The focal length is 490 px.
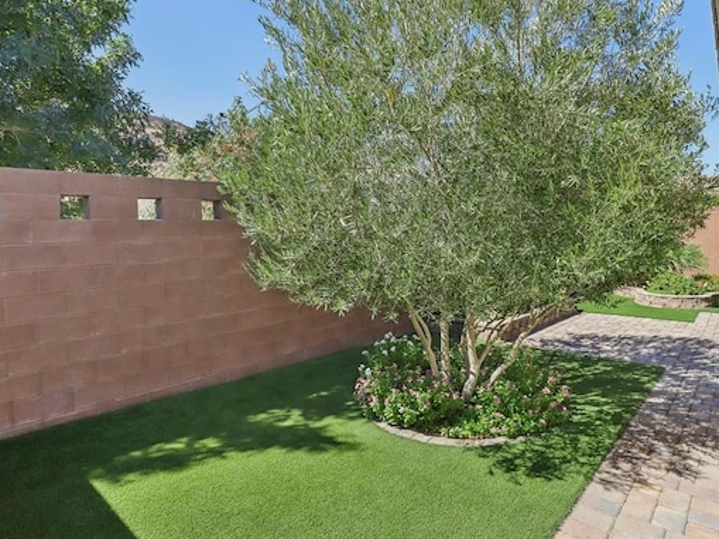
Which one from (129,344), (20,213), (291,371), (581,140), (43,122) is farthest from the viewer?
(43,122)

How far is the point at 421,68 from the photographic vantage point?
178 inches

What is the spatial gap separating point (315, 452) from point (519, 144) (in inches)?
146

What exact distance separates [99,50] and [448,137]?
36.5 feet

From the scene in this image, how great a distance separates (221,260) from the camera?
761 centimetres

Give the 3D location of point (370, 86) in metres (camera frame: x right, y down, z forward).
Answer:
(0.11, -1.78, 4.73)

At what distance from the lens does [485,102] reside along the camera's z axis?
438 cm

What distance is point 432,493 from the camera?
4335mm

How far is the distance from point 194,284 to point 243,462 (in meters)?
3.10

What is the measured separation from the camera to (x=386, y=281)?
475 cm

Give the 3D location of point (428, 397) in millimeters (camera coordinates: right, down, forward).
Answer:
(818, 1499, 5731)

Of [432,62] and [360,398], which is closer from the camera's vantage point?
[432,62]

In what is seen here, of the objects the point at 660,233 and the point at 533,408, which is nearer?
the point at 660,233

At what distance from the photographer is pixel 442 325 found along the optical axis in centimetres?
570

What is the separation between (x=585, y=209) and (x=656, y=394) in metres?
4.14

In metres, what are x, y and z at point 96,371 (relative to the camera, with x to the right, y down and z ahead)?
(-3.27, 1.27, 6.29)

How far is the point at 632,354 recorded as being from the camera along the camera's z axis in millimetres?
9136

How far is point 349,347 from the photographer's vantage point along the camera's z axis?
31.8ft

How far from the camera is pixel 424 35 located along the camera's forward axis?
14.7 ft

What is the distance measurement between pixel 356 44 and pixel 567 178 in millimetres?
2514

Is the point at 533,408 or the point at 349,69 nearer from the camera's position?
the point at 349,69

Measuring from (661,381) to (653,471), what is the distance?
3.37 m

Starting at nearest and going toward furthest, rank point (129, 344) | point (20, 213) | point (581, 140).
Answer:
point (581, 140) < point (20, 213) < point (129, 344)
